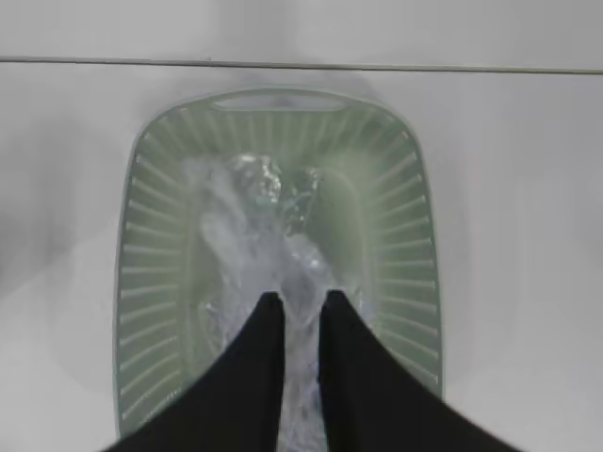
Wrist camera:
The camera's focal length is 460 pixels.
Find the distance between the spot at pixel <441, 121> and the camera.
About 0.33 m from the camera.

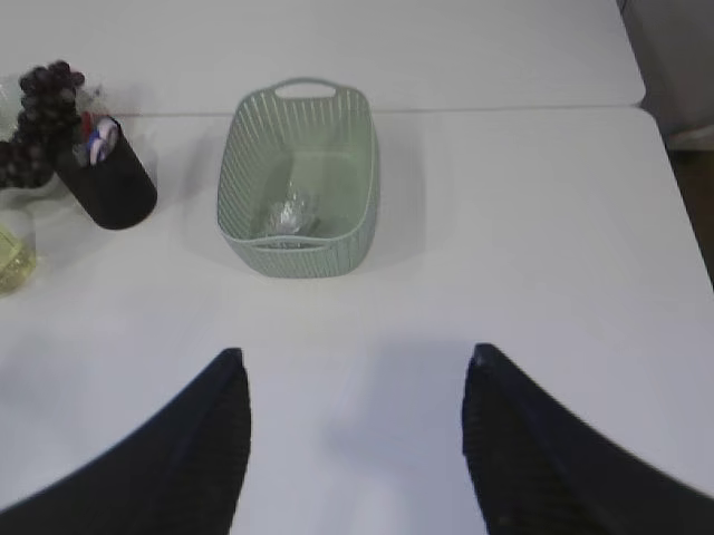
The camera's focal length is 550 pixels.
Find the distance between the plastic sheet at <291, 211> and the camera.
About 0.60 m from the camera.

